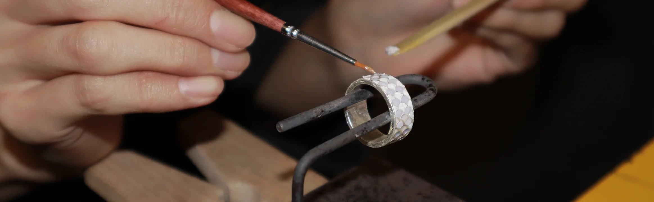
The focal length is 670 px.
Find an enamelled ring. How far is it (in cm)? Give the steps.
Pixel: (394, 109)
Endpoints: (374, 74), (390, 142)
Apparent size = √((390 − 374)² + (142 − 74)²) = 70 px
Actual size ≈ 1.9 cm
Depth = focal length × actual size / apparent size = 670 × 1.9 / 70 = 18.2 cm
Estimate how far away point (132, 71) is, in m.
0.205
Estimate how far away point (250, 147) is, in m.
0.236
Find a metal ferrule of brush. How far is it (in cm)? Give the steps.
Pixel: (314, 43)
Endpoints: (282, 27), (355, 62)
Apparent size = √((355 − 282)² + (62 − 27)²) = 81 px
Actual size ≈ 2.5 cm
Depth = focal length × actual size / apparent size = 670 × 2.5 / 81 = 20.7 cm
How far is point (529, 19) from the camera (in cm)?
28.0
